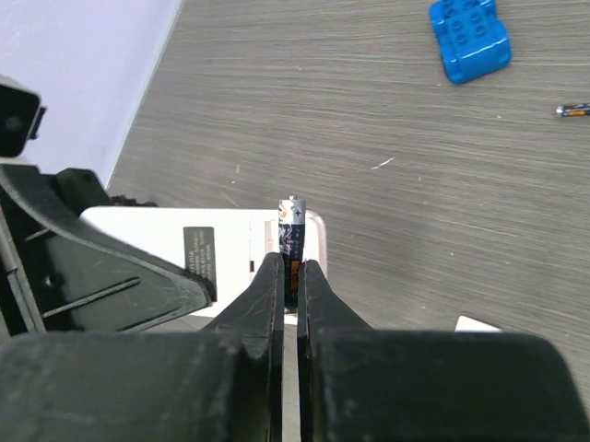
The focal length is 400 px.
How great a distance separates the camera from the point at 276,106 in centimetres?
49.7

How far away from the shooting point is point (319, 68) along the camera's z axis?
47.8cm

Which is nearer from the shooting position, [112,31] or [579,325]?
[579,325]

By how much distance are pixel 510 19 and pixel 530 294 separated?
26.0 cm

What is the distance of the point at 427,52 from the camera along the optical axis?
1.346ft

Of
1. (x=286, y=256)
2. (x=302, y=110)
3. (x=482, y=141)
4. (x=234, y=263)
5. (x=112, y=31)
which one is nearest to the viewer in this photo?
(x=286, y=256)

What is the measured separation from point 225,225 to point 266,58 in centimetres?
40.1

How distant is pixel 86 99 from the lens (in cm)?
64.8

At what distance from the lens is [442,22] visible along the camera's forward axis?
0.375 meters

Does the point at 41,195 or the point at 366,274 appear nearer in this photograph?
the point at 41,195

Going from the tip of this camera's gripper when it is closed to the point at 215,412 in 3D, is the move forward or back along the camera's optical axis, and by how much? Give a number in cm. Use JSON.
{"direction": "back", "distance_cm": 11.6}

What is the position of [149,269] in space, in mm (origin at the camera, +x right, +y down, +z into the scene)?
(-70, 23, 192)

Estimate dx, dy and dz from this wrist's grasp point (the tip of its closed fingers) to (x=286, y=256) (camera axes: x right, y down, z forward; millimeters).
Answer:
(-3, -5, -7)

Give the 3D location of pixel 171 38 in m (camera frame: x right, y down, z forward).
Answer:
(-0.202, -0.299, 0.651)

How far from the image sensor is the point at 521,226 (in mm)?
326

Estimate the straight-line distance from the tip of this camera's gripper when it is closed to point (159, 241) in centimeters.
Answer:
8.3

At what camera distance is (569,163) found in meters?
0.320

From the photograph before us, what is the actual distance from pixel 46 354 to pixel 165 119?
2.019ft

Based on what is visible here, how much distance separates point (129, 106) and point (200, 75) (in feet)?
0.508

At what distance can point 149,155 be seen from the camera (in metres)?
0.597

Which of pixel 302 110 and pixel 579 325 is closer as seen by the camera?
pixel 579 325

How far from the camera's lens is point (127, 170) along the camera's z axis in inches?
24.18

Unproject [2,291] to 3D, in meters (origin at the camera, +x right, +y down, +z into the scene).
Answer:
(-0.141, 0.034, 0.193)

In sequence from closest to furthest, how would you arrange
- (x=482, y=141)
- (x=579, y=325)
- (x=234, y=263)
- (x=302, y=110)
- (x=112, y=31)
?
(x=234, y=263) → (x=579, y=325) → (x=482, y=141) → (x=302, y=110) → (x=112, y=31)

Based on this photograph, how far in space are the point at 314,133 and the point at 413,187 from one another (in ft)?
0.447

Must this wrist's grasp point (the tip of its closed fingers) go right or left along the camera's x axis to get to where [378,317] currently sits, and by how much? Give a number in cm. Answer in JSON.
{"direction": "right", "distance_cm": 7.8}

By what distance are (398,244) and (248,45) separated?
14.11 inches
